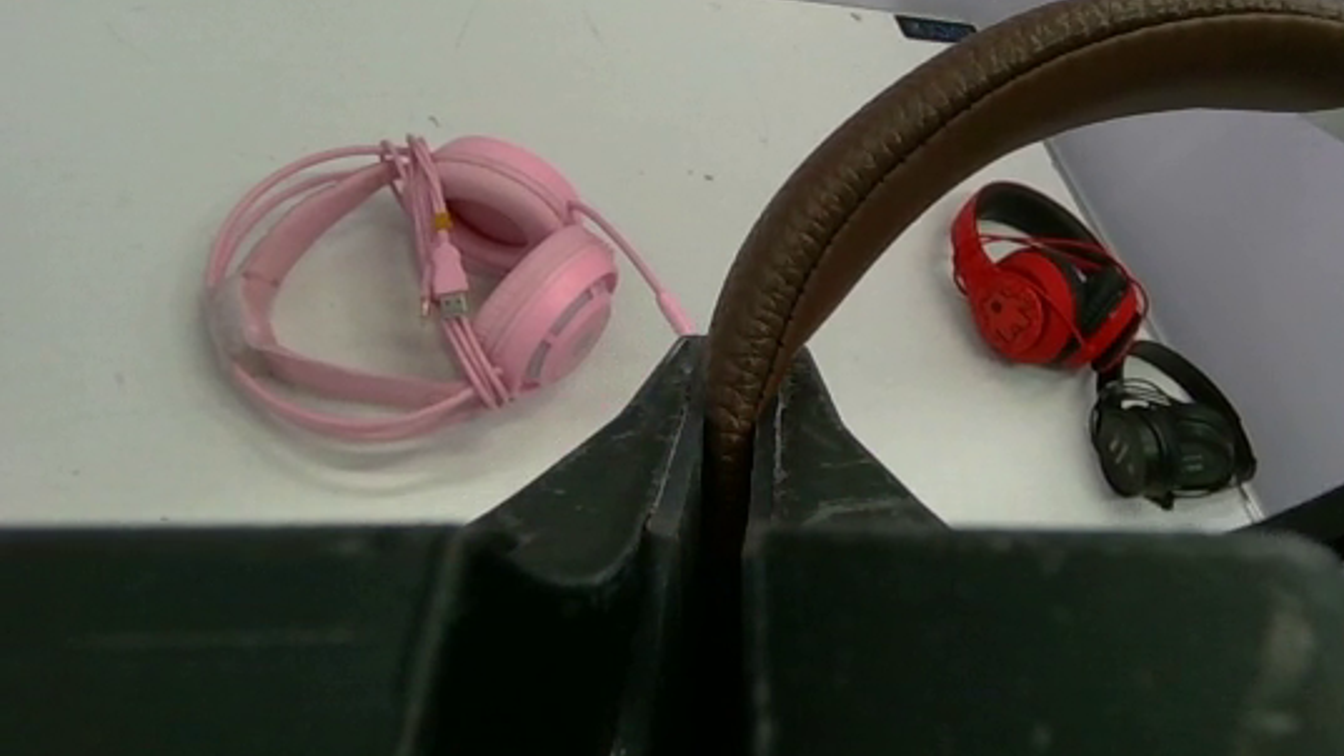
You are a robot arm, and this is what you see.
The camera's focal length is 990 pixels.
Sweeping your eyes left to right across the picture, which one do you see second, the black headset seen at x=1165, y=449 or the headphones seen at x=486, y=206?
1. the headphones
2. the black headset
2.
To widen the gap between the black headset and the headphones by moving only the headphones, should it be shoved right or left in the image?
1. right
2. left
2.
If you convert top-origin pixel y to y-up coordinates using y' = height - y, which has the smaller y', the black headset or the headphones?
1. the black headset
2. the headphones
1.
